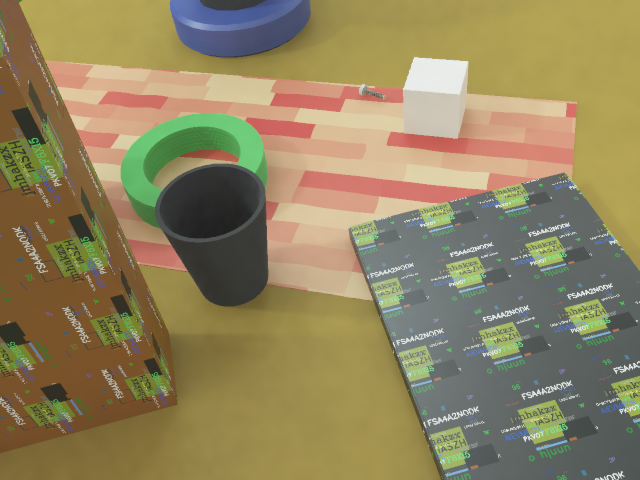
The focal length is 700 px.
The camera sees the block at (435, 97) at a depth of 54 cm.
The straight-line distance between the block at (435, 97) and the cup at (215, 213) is 19 cm.
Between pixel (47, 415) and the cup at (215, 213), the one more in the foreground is pixel (47, 415).
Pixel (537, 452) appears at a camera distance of 37 cm.
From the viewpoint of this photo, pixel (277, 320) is 46 cm away.
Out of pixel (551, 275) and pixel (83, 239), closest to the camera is pixel (83, 239).
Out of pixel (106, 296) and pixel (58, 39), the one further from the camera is pixel (58, 39).
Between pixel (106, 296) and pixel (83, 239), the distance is 4 cm.
